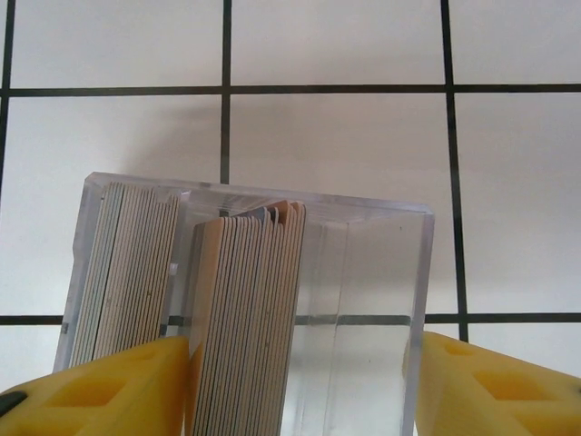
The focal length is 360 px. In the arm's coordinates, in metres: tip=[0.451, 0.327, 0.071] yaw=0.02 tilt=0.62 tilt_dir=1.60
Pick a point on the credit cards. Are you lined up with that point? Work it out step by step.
Credit cards: at (250, 309)
Where the gripper would land if lowered vertically: (298, 354)
Offset right in the image ~ -0.012 m
Offset up in the image ~ 0.012 m
Image right, in the arm's axes = (cos(yaw), sin(yaw)) = (cos(0.02), sin(0.02)) = (1.000, 0.020)
Image up, in the arm's axes = (-sin(yaw), cos(yaw)) = (-0.020, 1.000)
Move = offset right * image right + offset up * image up = -0.012 * (1.000, 0.020) + 0.012 * (-0.020, 1.000) = (-0.012, 0.012) m
New position = tip + move = (0.451, 0.327) + (-0.012, 0.012) = (0.439, 0.339) m
Distance to move = sqrt((-0.012)**2 + 0.012**2) = 0.017 m
Lined up (within 0.02 m)? 0.017 < 0.02, so yes
